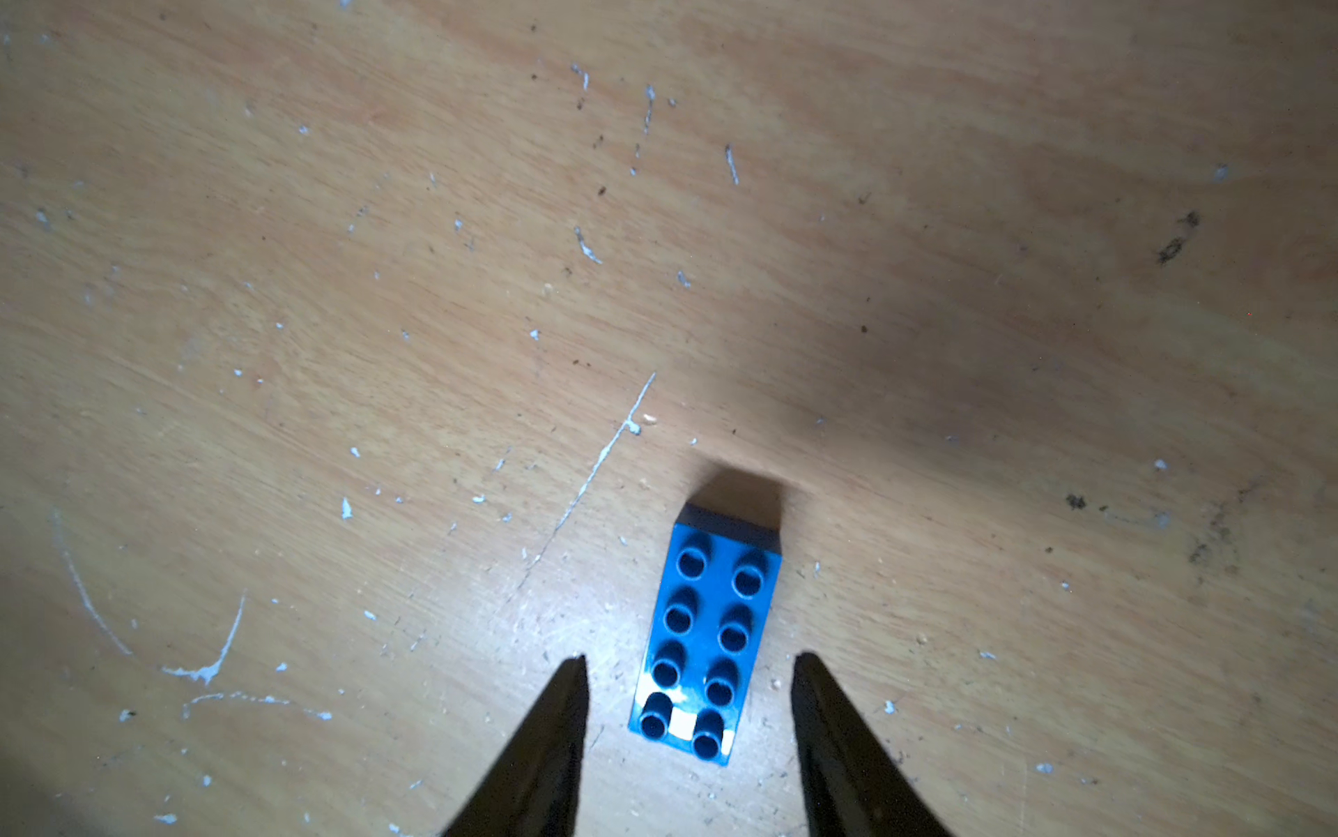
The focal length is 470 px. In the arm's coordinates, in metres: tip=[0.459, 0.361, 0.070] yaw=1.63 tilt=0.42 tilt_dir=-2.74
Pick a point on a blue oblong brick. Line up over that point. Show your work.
Blue oblong brick: pixel (714, 579)
Going straight down, the gripper lands at: (699, 600)
Offset right in the picture: about 0.003 m
Offset up in the picture: about 0.006 m
Picture right, in the arm's axes = (cos(yaw), sin(yaw)) = (cos(1.63), sin(1.63)) = (-0.059, 0.998)
Picture up, in the arm's axes = (-sin(yaw), cos(yaw)) = (-0.998, -0.059)
Move = offset right * picture right + offset up * picture up = 0.003 * (-0.059, 0.998) + 0.006 * (-0.998, -0.059) = (-0.006, 0.003) m
Target = tip + move = (0.459, 0.361) + (-0.006, 0.003) = (0.453, 0.364) m
Length of the move = sqrt((-0.006)^2 + 0.003^2) = 0.007 m
Already lined up (within 0.02 m)? 0.007 < 0.02, so yes
